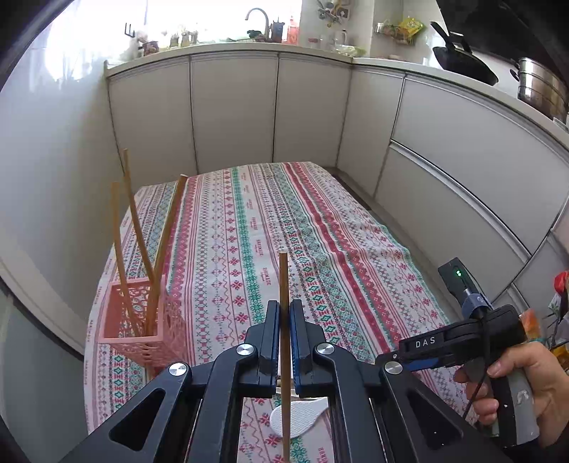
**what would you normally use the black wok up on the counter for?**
stir-frying or cooking food

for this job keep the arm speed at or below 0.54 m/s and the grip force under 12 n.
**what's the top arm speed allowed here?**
0.54 m/s

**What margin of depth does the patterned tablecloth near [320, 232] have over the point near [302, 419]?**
The patterned tablecloth near [320, 232] is farther from the camera than the point near [302, 419] by 24.5 cm.

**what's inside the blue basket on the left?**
the basket is actually pink, and it has long wooden sticks in it.

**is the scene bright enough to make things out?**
yes, it's well lit

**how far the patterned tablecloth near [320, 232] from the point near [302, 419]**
Measured in 3D, the distance from the patterned tablecloth near [320, 232] to the point near [302, 419] is 34.4 cm.

